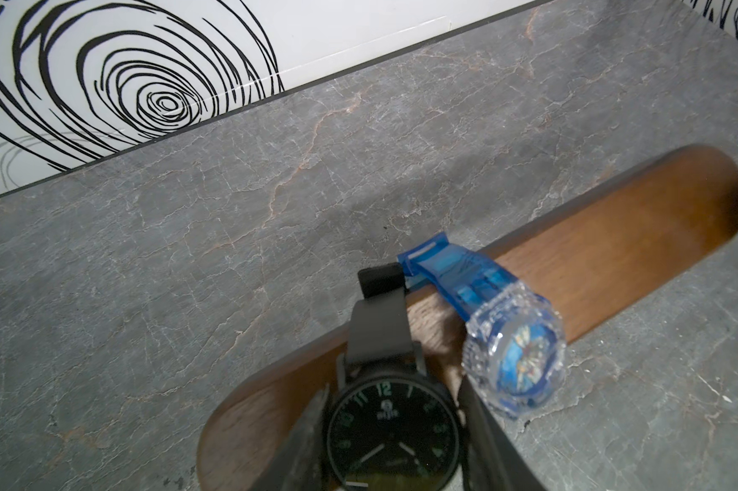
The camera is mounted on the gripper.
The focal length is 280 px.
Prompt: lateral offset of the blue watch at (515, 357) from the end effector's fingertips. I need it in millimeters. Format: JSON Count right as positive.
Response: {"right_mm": 40}

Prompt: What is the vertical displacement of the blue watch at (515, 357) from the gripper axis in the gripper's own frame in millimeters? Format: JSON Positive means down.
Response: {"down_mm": -14}

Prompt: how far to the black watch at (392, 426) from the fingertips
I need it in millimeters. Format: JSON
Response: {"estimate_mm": 16}

